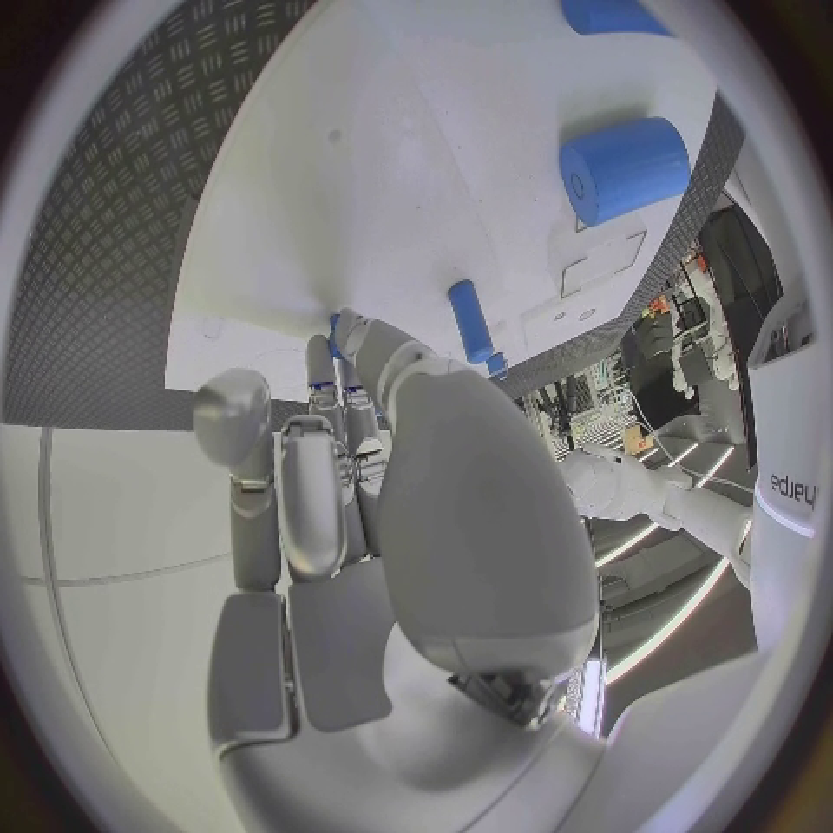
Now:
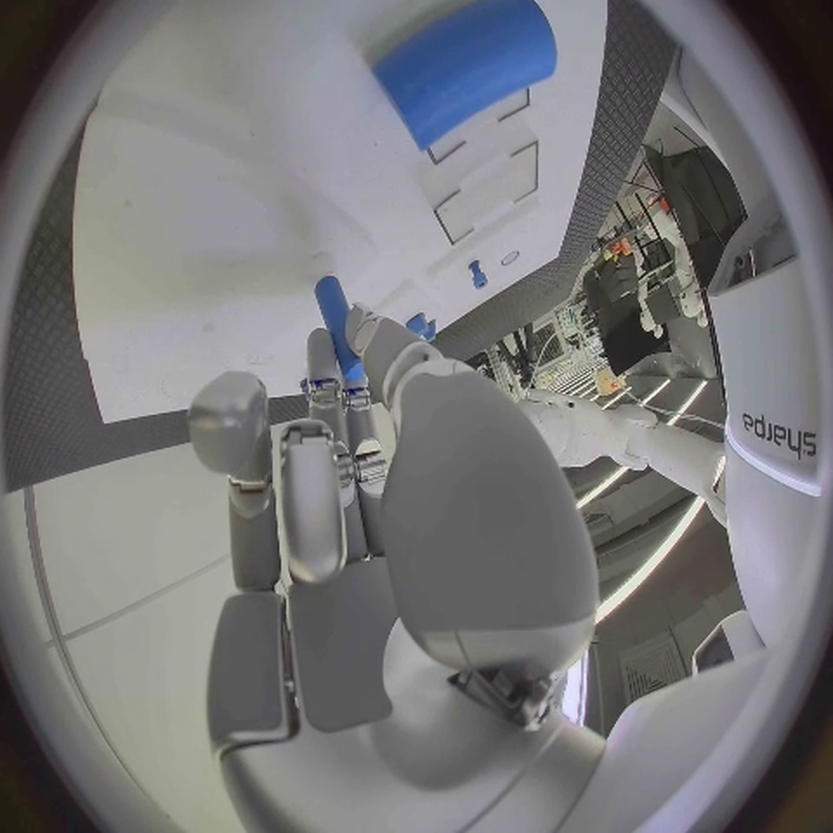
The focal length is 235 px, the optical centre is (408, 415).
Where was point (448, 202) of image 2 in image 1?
[575, 265]
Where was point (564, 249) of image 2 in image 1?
[625, 310]
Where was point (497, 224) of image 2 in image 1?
[588, 285]
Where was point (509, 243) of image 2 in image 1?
[590, 302]
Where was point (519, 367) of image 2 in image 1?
[558, 416]
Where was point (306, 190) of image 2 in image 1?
[478, 217]
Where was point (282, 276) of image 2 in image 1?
[417, 288]
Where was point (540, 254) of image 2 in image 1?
[607, 313]
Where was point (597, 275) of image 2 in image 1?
[633, 330]
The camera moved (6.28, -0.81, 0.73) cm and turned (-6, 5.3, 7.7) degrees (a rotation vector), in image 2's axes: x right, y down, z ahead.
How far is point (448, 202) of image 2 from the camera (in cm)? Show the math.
Same point in image 1: (575, 265)
Lens distortion: too large to triangulate
Depth ≈ 11.2 cm
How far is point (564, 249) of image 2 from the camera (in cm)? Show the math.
Same point in image 1: (625, 310)
Lens distortion: too large to triangulate
Depth ≈ 25.3 cm
